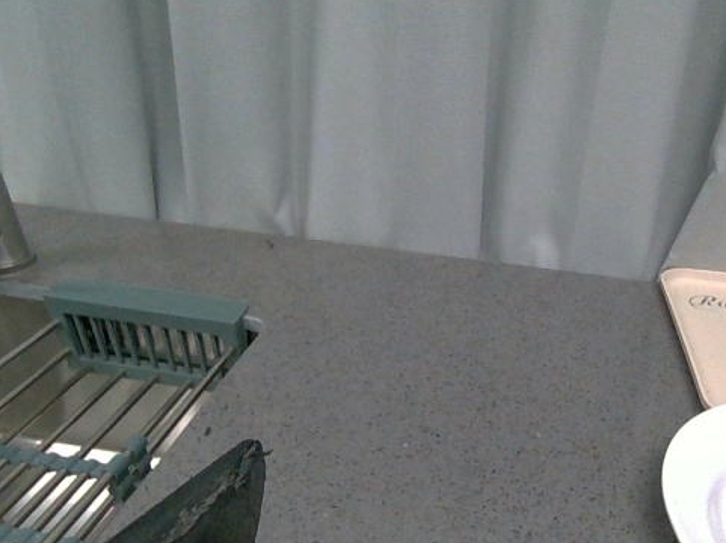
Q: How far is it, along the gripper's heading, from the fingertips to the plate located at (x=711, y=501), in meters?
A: 0.206 meters
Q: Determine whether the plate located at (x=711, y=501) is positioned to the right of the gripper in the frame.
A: yep
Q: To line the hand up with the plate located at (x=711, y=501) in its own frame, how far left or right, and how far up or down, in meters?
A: 0.155 meters to the right, 0.205 meters down
